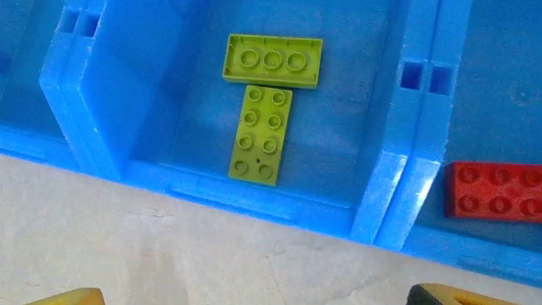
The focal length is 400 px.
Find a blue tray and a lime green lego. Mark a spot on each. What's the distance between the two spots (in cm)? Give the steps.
Blue tray: at (509, 49), depth ≈ 25.5 cm
Lime green lego: at (262, 59), depth ≈ 26.8 cm
Offset in the image plane ≈ 15.9 cm
Depth offset = 26.8 - 25.5 = 1.3 cm
Distance = √(offset in the image plane² + depth offset²) = √(15.9² + 1.3²) = 16.0 cm
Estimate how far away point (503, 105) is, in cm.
24.9
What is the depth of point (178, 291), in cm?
26.7
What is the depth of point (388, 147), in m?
0.151
